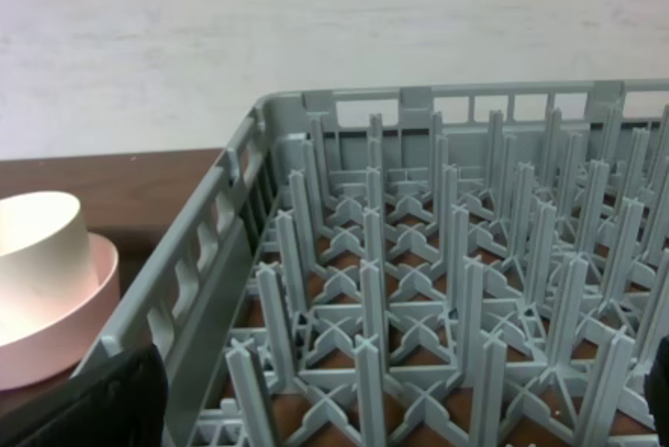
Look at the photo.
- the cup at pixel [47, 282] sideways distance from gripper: 0.21 m to the left
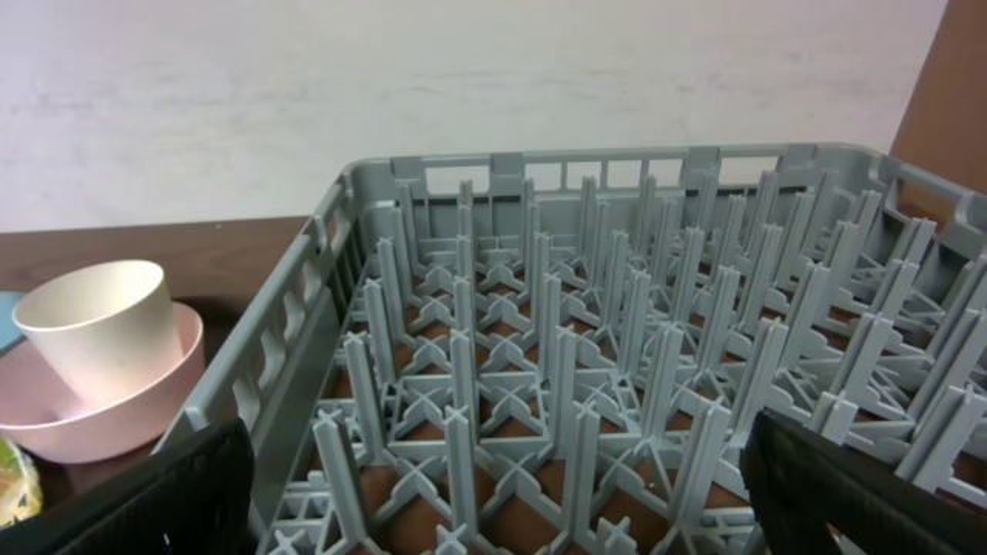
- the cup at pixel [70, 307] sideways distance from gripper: 0.26 m to the left
